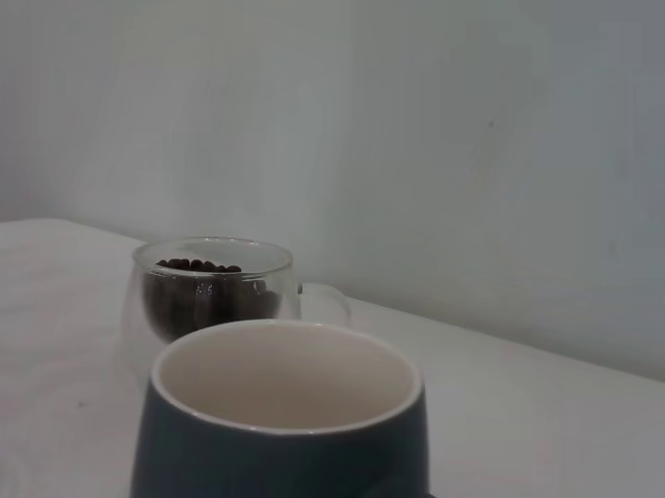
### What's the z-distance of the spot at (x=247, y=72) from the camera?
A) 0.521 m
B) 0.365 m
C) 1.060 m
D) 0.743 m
A) 0.521 m

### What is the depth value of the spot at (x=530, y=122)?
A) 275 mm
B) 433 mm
B) 433 mm

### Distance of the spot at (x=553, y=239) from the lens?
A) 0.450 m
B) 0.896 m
A) 0.450 m

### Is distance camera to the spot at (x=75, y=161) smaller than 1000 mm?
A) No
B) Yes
B) Yes

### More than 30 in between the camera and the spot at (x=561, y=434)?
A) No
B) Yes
A) No

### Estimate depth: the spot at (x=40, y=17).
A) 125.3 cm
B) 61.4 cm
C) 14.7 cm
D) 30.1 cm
B) 61.4 cm

